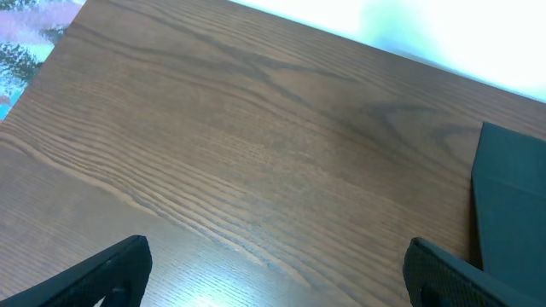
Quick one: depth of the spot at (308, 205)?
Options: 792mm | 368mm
368mm
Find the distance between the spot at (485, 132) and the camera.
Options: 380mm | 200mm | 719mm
380mm
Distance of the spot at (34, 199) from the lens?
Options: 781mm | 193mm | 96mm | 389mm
389mm
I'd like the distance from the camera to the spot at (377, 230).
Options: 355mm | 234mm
355mm
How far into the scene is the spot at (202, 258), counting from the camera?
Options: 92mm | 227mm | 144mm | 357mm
357mm
